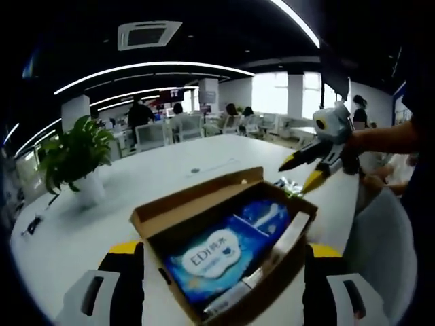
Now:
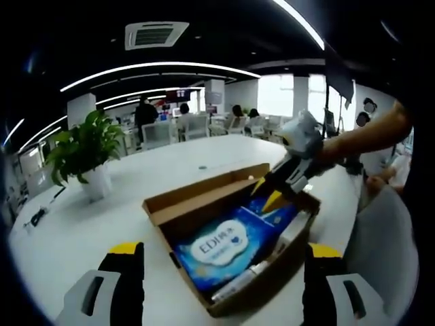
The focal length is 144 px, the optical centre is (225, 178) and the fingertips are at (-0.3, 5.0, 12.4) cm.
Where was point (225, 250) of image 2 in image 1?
[217, 262]
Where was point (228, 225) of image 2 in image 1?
[220, 235]
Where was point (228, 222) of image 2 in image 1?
[219, 232]
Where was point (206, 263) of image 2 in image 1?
[198, 276]
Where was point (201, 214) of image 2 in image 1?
[192, 223]
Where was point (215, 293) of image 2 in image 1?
[207, 306]
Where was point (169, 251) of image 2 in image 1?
[158, 266]
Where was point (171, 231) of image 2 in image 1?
[162, 242]
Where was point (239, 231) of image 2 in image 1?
[231, 241]
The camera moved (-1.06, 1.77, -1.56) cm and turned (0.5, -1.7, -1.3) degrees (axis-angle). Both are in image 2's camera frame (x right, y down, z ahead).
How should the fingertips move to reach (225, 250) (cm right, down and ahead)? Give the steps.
Match in image 1: (217, 262)
Lens distortion: too large to triangulate
Estimated depth: about 22.4 cm
Right of the camera: about 0.0 cm
Down from the camera: about 12.2 cm
Offset = (right, down, depth) - fingertips = (0.0, 12.2, 22.4) - (-0.3, 5.0, 12.4) = (0.3, 7.2, 10.0) cm
If I closed now, would that point be between the fingertips? no
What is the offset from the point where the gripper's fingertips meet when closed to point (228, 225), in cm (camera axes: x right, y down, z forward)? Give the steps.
Match in image 1: (220, 235)
Lens distortion: too large to triangulate
Estimated depth: about 27.1 cm
Right of the camera: about 0.7 cm
Down from the camera: about 9.3 cm
Offset = (right, down, depth) - fingertips = (0.7, 9.3, 27.1) - (-0.3, 5.0, 12.4) = (1.0, 4.3, 14.7) cm
If I closed now, would that point be between the fingertips? no
